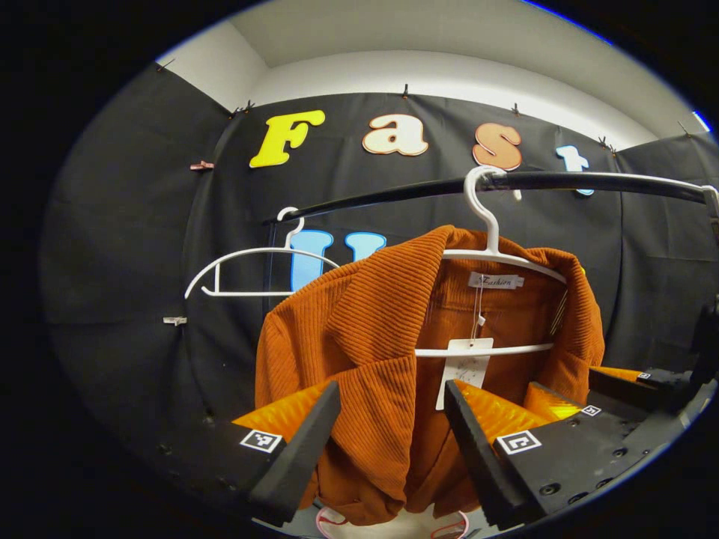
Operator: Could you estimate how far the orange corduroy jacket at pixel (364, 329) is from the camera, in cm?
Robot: 17.0
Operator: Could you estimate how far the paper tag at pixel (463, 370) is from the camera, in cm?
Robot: 19.3
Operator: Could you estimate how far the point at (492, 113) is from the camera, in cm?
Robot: 62.9
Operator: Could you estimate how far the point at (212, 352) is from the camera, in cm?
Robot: 83.7
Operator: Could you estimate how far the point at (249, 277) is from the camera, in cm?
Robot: 79.8
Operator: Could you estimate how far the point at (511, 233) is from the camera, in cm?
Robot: 63.0
